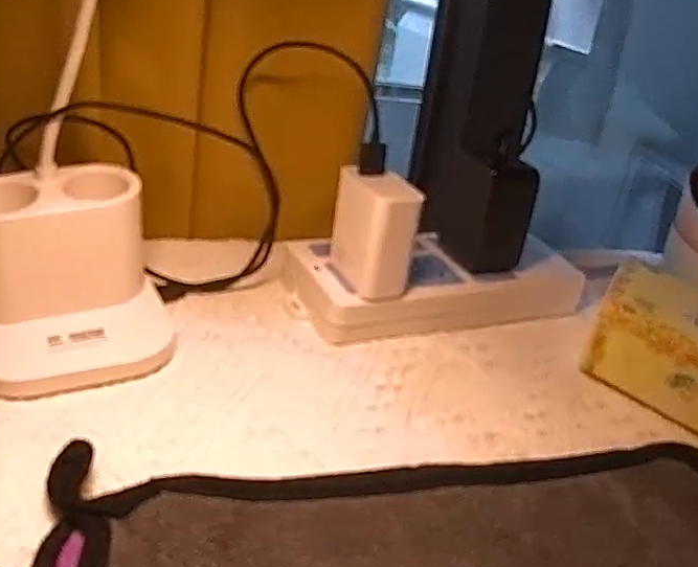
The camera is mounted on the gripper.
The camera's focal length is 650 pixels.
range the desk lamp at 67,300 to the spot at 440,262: 8.4 inches.
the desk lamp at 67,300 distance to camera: 11.5 inches.
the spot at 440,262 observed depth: 15.1 inches.
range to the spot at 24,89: 12.0 inches.
